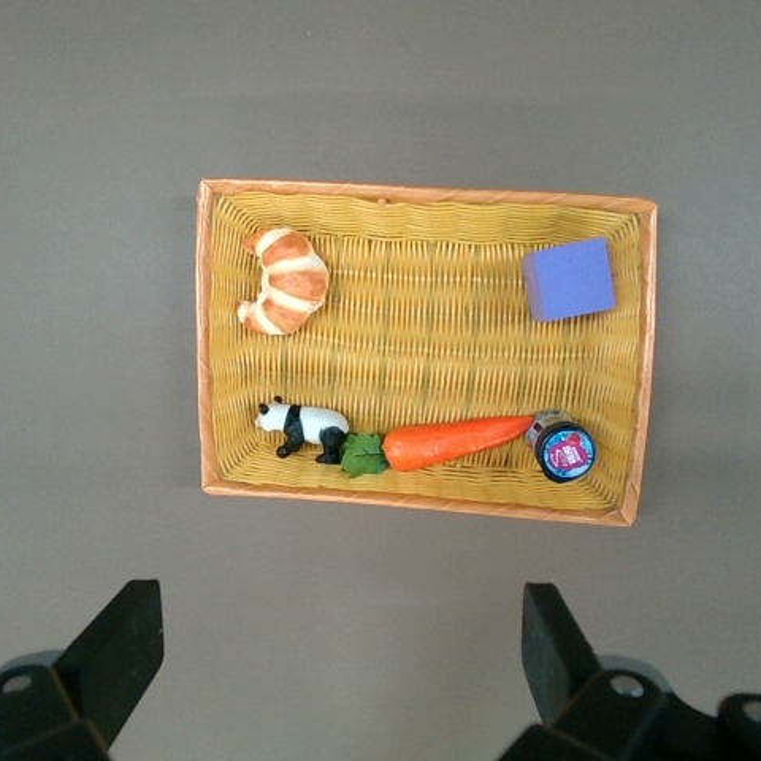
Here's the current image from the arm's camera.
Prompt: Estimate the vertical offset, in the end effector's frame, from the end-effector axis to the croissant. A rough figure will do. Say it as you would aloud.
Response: one hundred twenty-seven millimetres up

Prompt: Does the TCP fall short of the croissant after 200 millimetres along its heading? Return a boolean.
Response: true

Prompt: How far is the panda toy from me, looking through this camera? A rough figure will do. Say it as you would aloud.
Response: five hundred eighty-seven millimetres

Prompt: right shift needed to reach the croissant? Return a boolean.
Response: false

